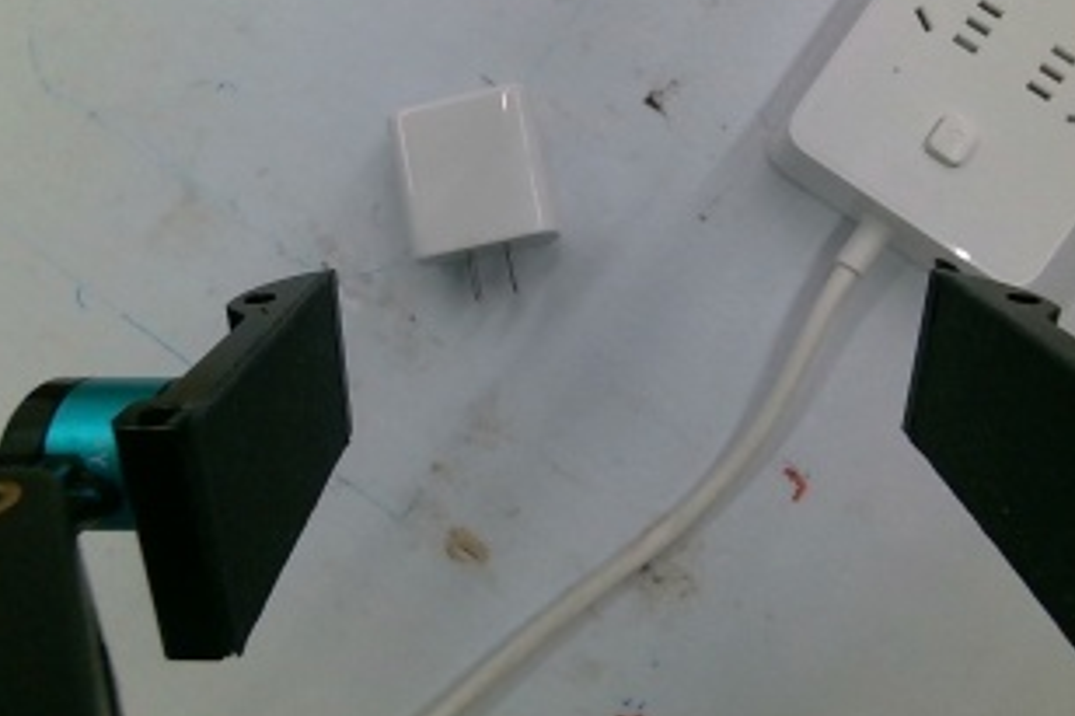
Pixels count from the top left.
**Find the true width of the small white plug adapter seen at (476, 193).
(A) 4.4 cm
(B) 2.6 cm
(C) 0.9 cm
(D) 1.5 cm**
(A)

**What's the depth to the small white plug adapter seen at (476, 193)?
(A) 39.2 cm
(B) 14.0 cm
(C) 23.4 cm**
(C)

